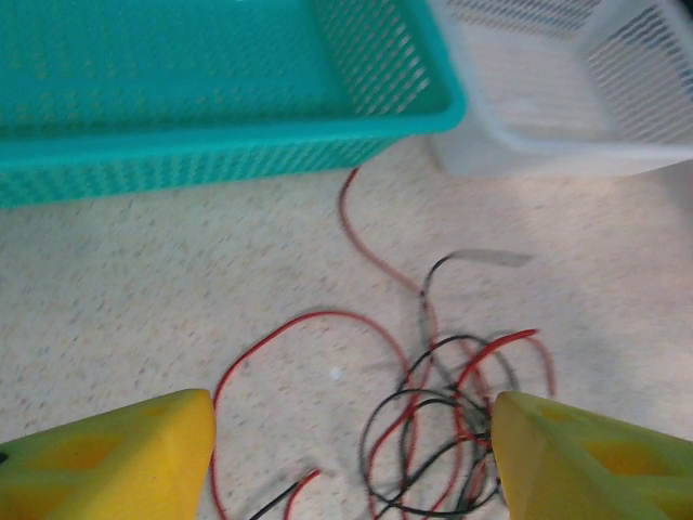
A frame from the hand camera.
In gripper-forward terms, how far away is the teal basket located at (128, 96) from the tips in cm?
27 cm
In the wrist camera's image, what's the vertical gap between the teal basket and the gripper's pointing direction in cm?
4 cm up
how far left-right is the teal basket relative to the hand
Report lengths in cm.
17 cm to the left
